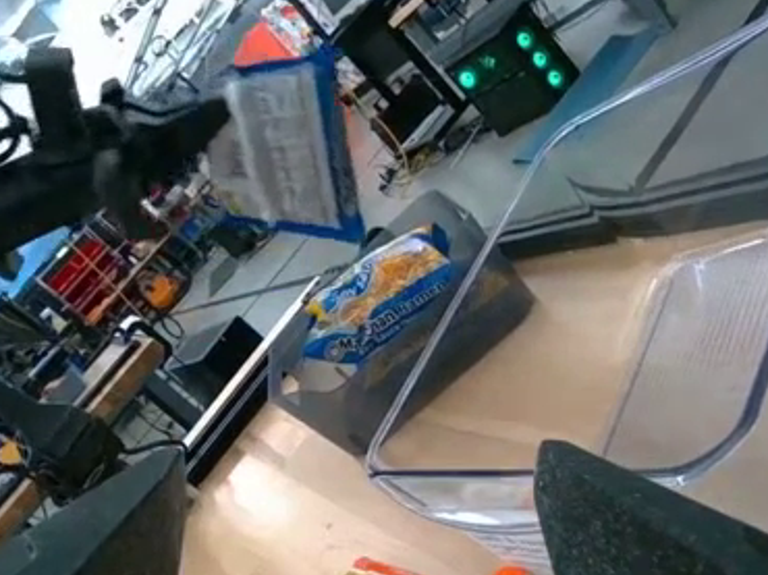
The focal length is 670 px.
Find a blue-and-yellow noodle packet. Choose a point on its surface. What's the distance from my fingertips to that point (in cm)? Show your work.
Where the fingertips would meet: at (364, 477), depth ~ 10.9 cm
Blue-and-yellow noodle packet: at (368, 304), depth ~ 49.6 cm
Forward = object depth - fingertip depth = 49.6 - 10.9 = 38.7 cm
Right of the fingertips ~ 4.0 cm
Down from the fingertips ~ -6.2 cm
Straight-line distance = sqrt(forward**2 + right**2 + down**2) = sqrt(38.7**2 + 4.0**2 + (-6.2)**2) = 39.4 cm
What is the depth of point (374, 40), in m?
3.976
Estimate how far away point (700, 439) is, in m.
0.288
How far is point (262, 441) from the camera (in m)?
0.695
